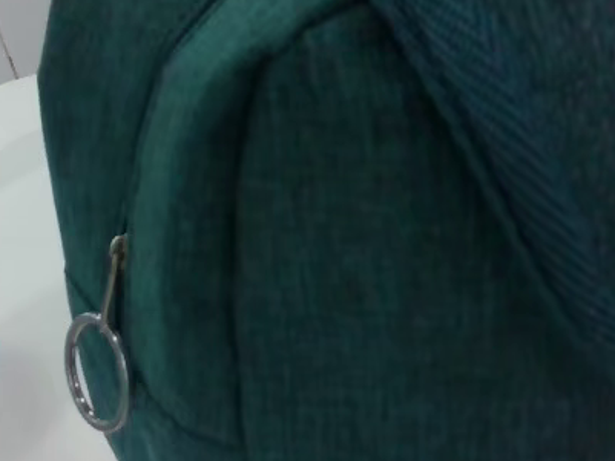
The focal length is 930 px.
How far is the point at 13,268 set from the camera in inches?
18.80

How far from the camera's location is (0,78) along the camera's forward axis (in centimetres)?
150.5

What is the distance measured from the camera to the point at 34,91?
0.71m

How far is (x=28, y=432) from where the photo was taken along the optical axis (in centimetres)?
36.0

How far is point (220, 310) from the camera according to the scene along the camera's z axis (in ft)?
0.57

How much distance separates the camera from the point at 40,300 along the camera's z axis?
0.45m

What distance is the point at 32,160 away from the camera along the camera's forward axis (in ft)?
1.97

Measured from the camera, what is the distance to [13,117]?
26.67 inches
